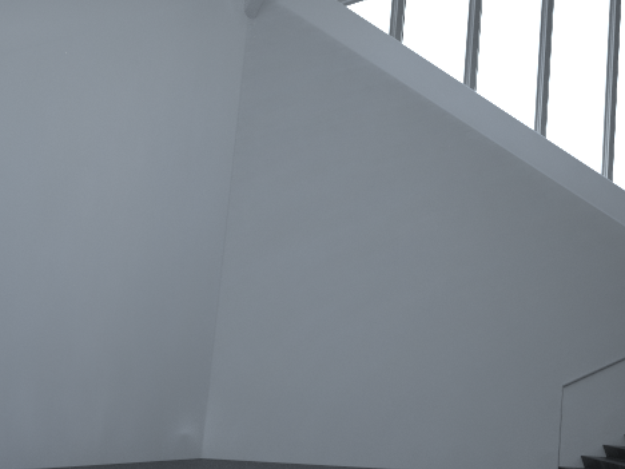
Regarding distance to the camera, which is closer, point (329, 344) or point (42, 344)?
point (42, 344)

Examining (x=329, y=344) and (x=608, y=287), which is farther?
(x=608, y=287)

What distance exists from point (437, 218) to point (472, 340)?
173cm

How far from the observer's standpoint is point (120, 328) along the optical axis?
12799mm

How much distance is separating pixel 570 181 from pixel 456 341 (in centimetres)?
303

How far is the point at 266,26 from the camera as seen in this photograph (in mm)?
15311

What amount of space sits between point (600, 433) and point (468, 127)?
4777 mm

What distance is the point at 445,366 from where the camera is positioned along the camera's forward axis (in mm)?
16084

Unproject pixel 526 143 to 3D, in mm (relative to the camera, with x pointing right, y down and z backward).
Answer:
(3077, -1304, -16892)

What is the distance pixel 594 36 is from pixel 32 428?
36.1 ft

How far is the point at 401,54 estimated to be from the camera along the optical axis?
16124 millimetres

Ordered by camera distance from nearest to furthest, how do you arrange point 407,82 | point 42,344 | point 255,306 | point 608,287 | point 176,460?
point 42,344, point 176,460, point 255,306, point 407,82, point 608,287

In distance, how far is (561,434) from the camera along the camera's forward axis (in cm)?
1679

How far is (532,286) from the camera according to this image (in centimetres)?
1675

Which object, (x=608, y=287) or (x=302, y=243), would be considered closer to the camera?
(x=302, y=243)

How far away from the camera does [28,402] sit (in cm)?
1139

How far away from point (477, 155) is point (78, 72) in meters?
6.63

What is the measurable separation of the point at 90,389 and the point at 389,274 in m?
4.92

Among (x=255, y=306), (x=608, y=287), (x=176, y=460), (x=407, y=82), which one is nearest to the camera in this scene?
(x=176, y=460)

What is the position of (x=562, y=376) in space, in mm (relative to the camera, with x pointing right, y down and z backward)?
(3546, 1995, -16860)

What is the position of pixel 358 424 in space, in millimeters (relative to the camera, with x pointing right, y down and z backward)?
(599, 2440, -15485)

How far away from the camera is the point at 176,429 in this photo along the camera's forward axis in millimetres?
14004

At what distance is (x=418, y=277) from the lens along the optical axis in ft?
52.5
